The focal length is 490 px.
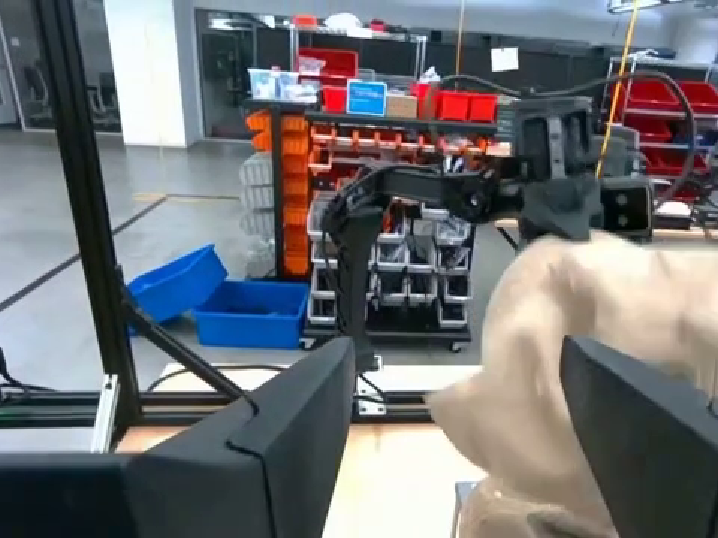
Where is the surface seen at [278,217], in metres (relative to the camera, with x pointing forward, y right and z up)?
(3.045, -0.482, 0.318)

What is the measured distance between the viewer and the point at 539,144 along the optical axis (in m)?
0.378

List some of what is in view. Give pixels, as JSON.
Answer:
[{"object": "beige cap", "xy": [628, 307]}]

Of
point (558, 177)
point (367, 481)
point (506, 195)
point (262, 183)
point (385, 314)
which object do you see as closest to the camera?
point (558, 177)

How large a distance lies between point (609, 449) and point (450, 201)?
0.492 metres

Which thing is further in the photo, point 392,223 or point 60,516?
point 392,223

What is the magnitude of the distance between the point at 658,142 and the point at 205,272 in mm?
5052

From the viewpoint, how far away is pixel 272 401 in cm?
7.3

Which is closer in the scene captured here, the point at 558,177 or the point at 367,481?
the point at 558,177

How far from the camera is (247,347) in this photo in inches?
106.22

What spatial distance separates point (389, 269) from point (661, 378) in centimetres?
251.7

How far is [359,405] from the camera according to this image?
89.9 cm

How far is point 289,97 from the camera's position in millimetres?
2923

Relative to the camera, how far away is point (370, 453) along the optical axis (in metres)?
0.815

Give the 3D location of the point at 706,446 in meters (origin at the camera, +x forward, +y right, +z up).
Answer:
(0.056, 0.044, -0.023)

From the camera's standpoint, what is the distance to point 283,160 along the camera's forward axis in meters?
2.910

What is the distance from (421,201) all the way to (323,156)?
79.19 inches

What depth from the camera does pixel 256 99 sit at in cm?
290.7
